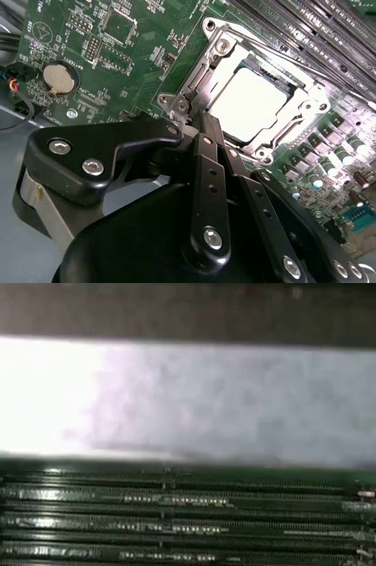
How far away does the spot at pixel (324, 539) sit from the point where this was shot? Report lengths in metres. roughly 0.165 m
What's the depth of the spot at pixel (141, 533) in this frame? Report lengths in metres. roughly 0.172 m
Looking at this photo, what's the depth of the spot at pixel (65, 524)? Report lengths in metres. roughly 0.175 m
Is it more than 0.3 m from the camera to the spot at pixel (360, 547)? nope
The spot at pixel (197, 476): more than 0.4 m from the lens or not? nope
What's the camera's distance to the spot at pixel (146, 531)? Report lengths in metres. roughly 0.172 m
